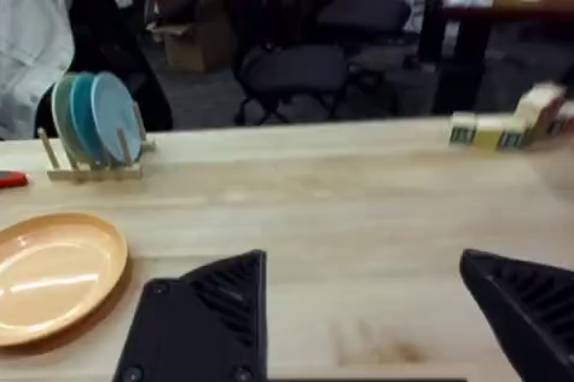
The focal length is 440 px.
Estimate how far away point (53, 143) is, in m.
0.66
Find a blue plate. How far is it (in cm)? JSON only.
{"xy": [82, 119], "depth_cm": 55.2}
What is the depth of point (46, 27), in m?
1.10
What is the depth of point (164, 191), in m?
0.54
